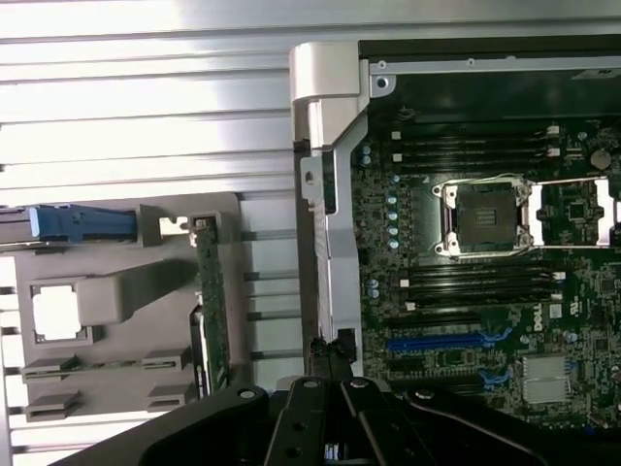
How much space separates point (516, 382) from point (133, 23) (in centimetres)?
51.3

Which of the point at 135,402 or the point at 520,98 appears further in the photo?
the point at 135,402

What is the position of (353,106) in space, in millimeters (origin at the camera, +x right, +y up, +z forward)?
(25, 73, 213)

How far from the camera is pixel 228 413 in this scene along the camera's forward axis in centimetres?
9.2

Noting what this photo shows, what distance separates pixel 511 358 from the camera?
0.37 metres

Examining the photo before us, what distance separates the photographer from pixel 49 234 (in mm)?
218

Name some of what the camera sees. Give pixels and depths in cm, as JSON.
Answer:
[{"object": "motherboard", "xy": [456, 360], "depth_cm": 36.8}]

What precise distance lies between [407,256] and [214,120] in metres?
0.23

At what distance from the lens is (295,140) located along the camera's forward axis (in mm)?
318

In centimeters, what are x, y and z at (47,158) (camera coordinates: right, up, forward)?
(-25.8, 7.7, 37.1)

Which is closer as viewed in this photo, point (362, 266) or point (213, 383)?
point (213, 383)

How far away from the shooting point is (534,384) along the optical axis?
14.39 inches

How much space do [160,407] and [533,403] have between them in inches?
14.09

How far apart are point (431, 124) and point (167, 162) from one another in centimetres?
25.6

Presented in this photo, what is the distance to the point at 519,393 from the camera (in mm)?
370

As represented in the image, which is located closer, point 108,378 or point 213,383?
point 213,383

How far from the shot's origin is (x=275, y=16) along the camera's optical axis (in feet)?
1.22

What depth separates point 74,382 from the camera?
0.37 metres
